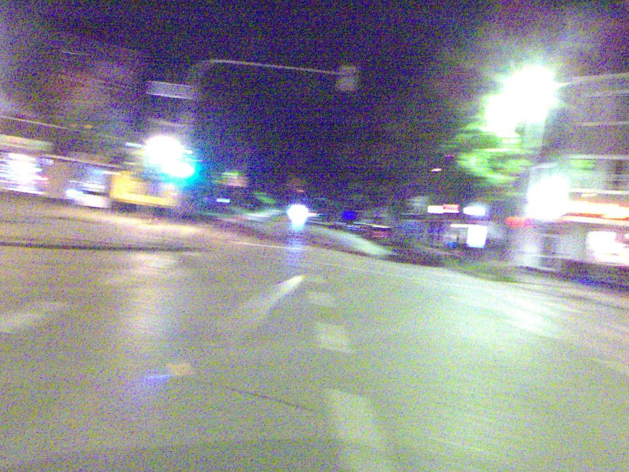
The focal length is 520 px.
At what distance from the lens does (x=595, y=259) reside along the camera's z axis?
87.8 ft

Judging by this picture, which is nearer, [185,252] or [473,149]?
[185,252]

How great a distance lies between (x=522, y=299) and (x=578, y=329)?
5.18 m

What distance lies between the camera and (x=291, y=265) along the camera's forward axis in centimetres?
1559

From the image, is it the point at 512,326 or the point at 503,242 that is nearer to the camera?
the point at 512,326

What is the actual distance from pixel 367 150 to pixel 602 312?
2729 cm

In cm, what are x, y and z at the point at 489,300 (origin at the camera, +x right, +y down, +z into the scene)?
(500, 177, 1454)

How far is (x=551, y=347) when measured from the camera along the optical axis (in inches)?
334

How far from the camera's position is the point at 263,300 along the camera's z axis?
9.09 meters

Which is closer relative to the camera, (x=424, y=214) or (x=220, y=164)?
(x=220, y=164)

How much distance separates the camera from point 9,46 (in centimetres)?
2782

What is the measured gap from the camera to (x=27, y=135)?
111ft

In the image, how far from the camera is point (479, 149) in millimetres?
23410

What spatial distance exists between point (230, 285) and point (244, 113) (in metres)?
35.2

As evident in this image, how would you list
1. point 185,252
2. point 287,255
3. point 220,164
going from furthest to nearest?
1. point 220,164
2. point 287,255
3. point 185,252

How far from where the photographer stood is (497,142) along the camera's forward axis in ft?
78.3

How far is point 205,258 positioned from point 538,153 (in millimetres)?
18188

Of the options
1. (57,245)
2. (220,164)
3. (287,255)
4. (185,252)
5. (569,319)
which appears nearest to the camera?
(57,245)

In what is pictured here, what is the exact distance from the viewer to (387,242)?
1674 inches

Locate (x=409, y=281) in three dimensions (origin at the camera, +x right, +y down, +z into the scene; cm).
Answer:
(312, 141, 1686)

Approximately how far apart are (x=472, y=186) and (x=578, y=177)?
567 cm

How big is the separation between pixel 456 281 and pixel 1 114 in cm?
2919

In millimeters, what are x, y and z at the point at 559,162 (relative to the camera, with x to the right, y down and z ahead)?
(13332, -3831, 27341)
